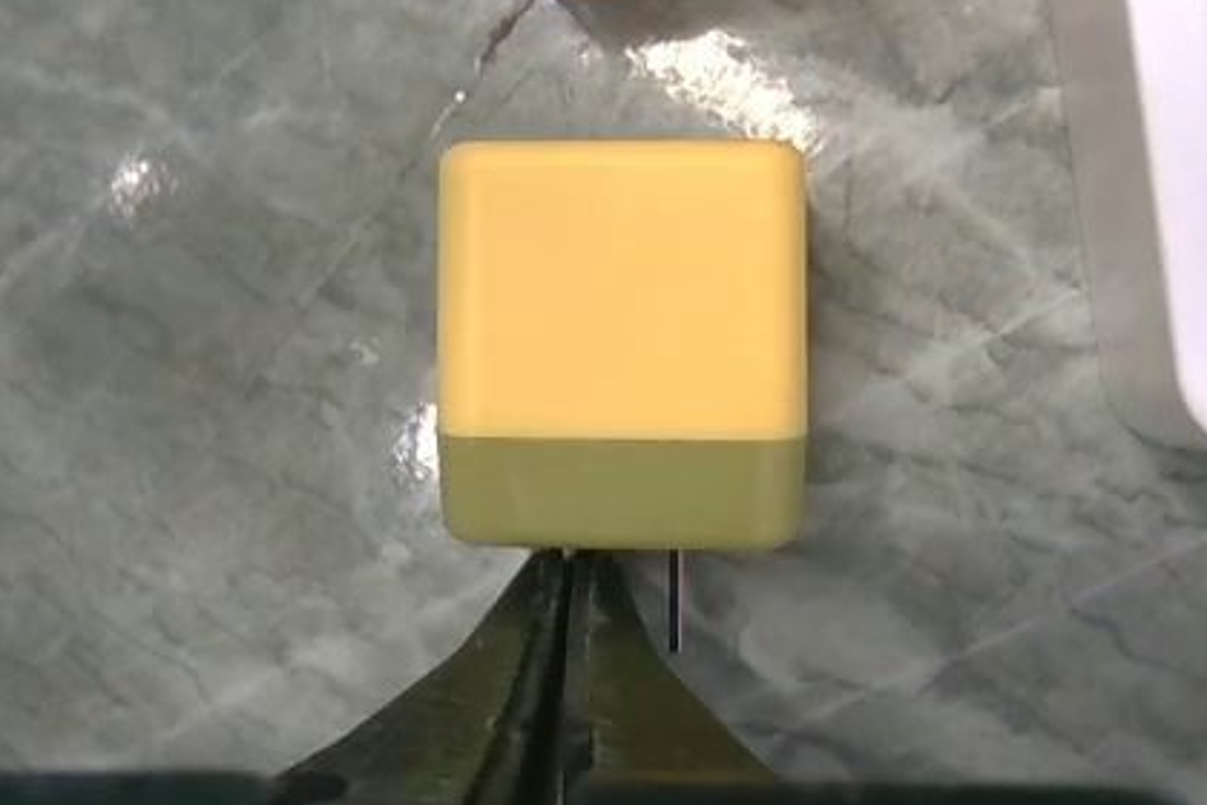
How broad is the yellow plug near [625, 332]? 0.040 meters
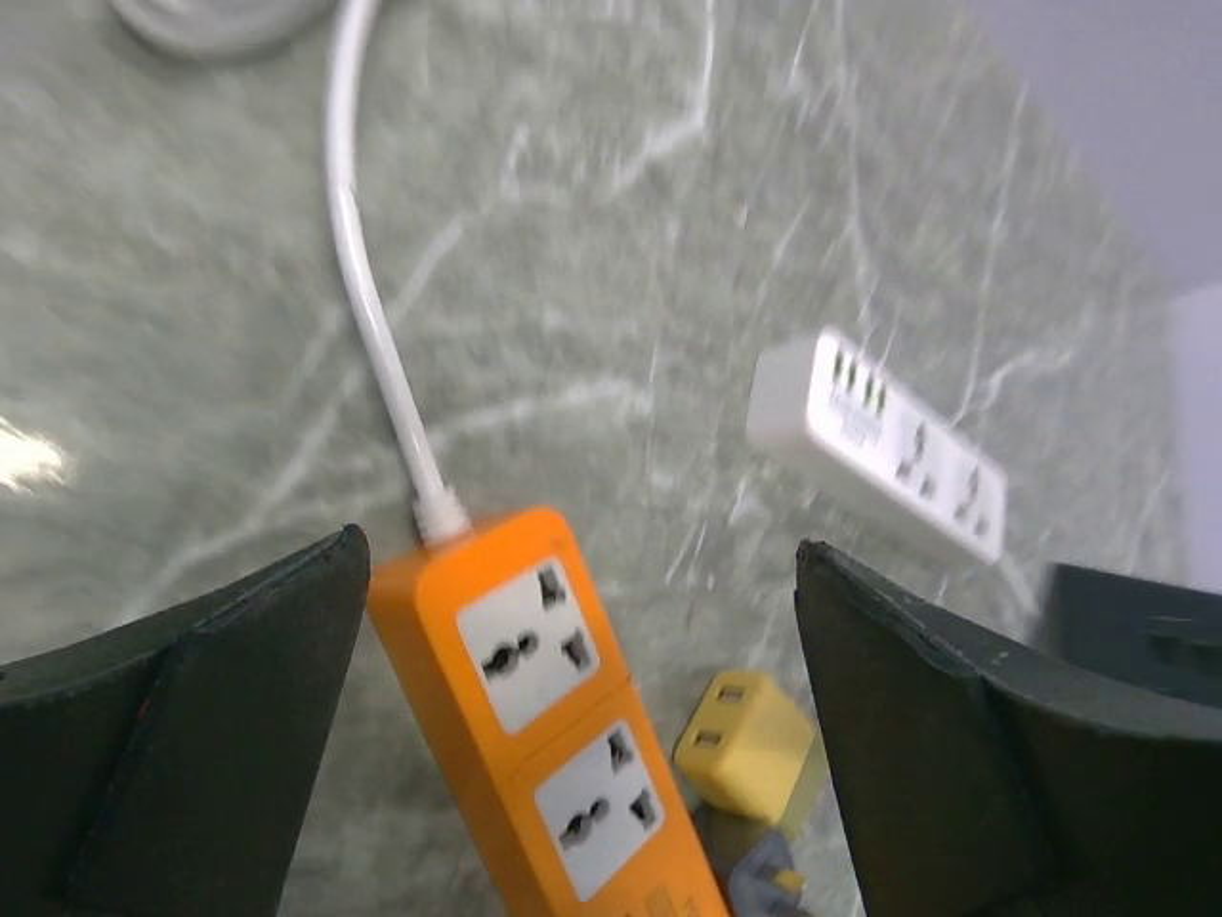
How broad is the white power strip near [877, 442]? 0.057 meters
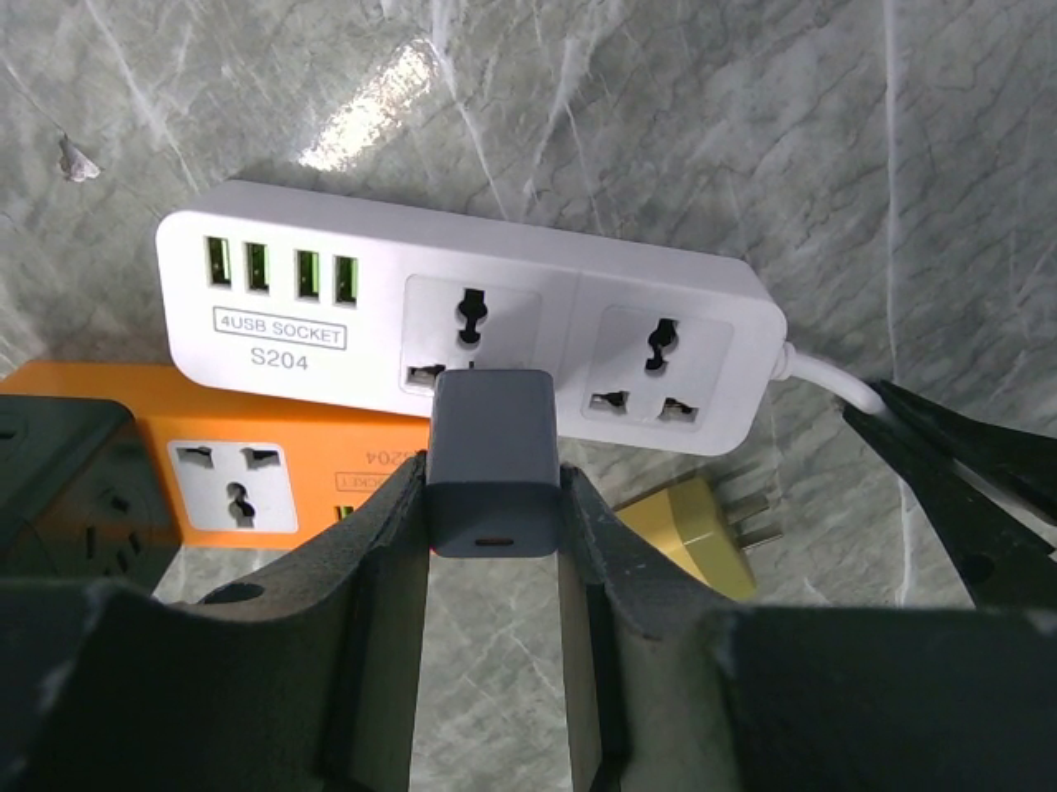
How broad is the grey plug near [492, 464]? 0.027 meters
